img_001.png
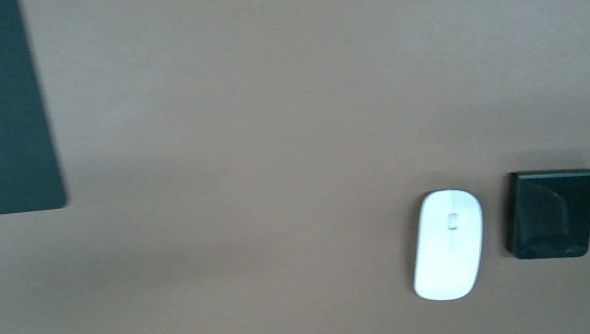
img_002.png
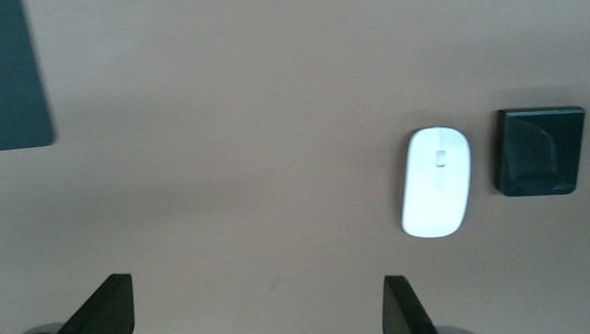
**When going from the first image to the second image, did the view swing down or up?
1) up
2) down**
2)

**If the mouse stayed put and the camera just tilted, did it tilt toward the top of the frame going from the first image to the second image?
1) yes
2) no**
2)

